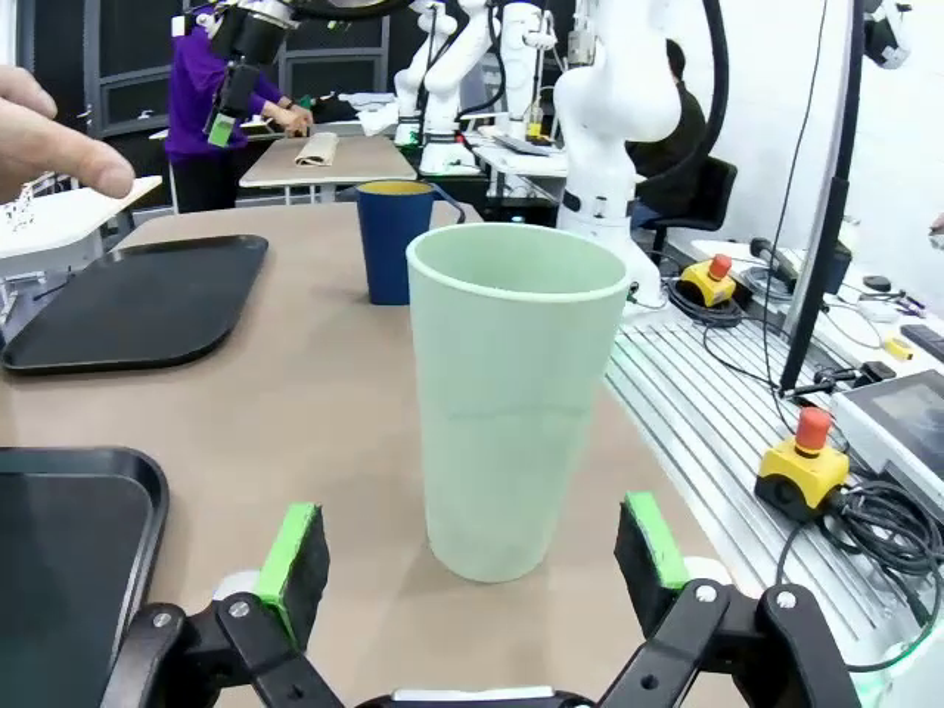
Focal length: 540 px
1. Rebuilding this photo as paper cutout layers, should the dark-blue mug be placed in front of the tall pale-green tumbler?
no
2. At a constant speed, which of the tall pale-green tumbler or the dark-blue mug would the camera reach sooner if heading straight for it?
the tall pale-green tumbler
